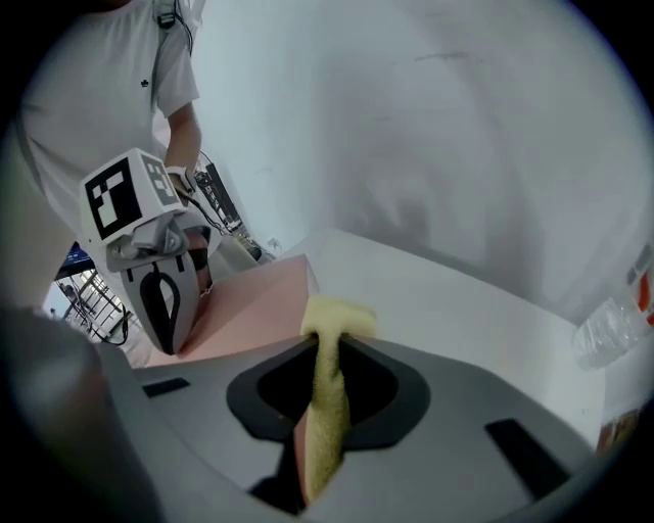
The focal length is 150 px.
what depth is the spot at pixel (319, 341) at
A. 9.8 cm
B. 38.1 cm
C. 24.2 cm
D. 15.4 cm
A.
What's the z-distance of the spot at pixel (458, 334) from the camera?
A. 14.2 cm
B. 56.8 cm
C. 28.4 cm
A.
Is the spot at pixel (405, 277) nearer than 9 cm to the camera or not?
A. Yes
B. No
B.
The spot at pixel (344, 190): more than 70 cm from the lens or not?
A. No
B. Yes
A.
